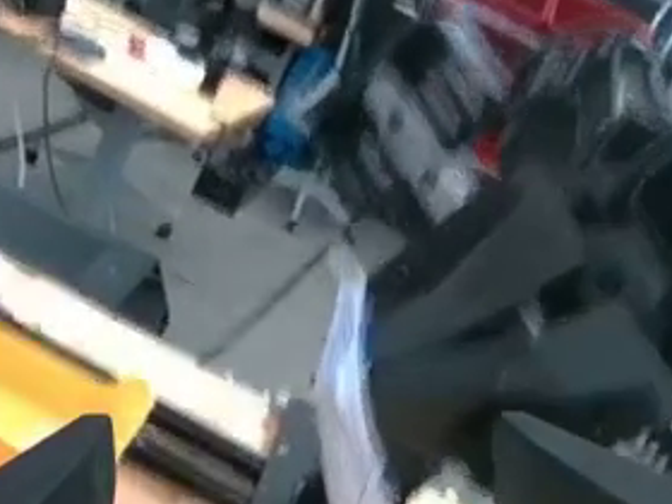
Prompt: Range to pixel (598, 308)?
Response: 19.0cm

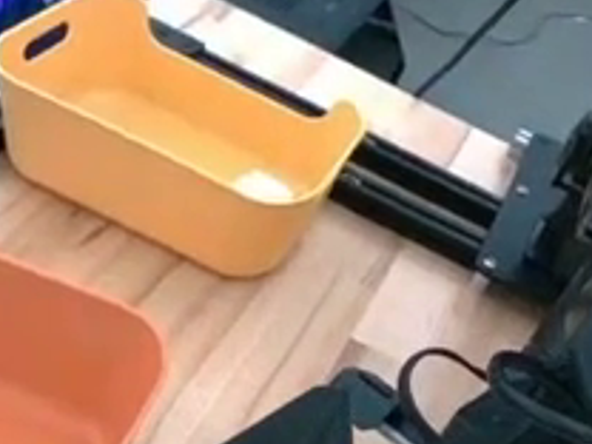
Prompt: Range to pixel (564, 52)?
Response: 299.5cm

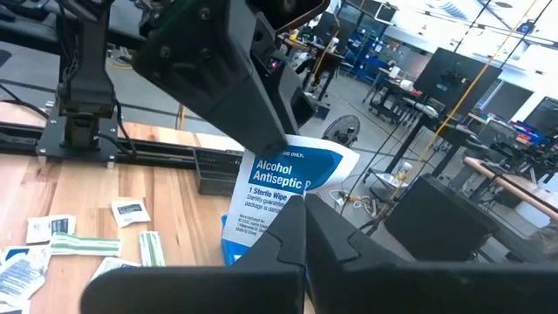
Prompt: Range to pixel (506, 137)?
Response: 307.9cm

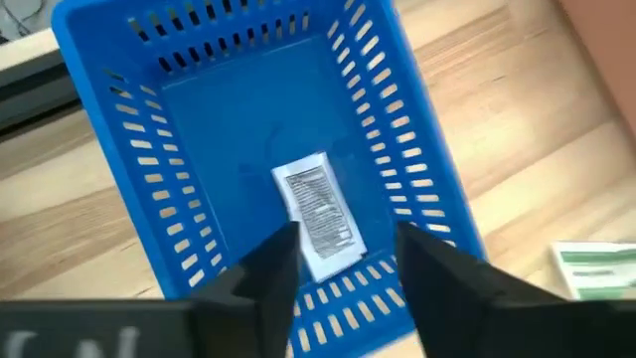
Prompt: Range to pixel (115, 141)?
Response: 10.6cm

